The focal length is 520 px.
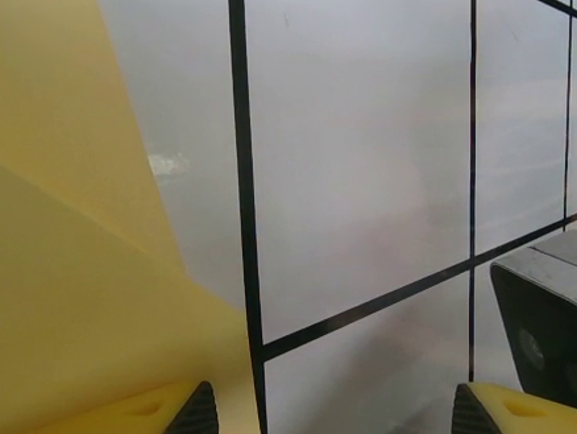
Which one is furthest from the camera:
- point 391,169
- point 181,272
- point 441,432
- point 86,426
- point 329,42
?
point 441,432

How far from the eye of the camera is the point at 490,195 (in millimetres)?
187

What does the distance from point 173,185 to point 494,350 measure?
157 mm

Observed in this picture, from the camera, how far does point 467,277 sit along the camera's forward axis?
7.01 inches

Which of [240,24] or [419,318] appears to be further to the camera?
[419,318]

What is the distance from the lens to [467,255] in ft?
0.580

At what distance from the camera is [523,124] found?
0.204 m

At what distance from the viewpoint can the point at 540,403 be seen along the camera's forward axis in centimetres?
7.7

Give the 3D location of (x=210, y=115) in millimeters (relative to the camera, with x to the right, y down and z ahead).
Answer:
(-15, -19, 99)

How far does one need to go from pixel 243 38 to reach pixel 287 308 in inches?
2.28

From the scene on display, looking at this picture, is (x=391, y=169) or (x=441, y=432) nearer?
(x=391, y=169)

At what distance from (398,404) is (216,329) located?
0.251ft

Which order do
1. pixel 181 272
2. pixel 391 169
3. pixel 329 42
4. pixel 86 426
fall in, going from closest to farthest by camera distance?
pixel 86 426, pixel 181 272, pixel 329 42, pixel 391 169

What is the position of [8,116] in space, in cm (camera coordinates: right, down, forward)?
(-3.9, -1.4, 7.5)

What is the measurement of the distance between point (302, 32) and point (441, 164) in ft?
0.226

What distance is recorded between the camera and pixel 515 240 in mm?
206

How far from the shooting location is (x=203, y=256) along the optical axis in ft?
0.331

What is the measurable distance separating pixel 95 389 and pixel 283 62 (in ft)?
0.237

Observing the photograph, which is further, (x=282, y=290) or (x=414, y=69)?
(x=414, y=69)

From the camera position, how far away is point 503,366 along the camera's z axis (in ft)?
0.682

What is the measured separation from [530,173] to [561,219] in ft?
0.164

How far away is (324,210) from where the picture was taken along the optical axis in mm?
124

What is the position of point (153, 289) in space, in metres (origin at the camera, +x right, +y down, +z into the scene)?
(-0.023, 0.013, 0.092)
